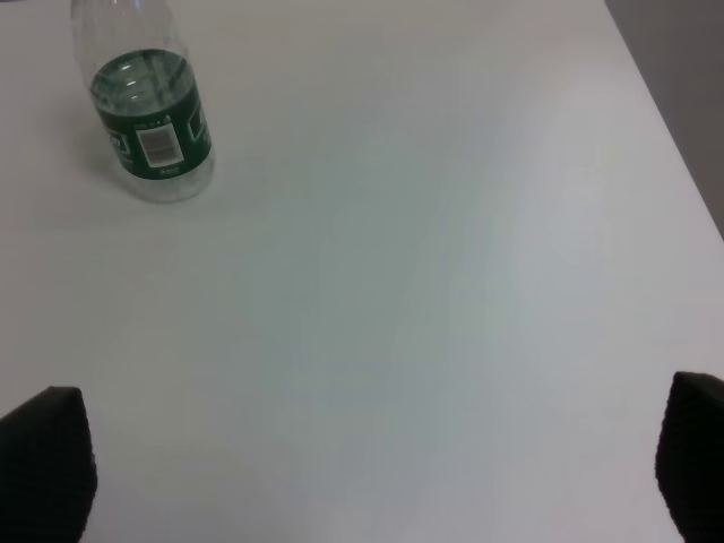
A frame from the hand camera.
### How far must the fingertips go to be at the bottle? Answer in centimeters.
Approx. 32.2cm

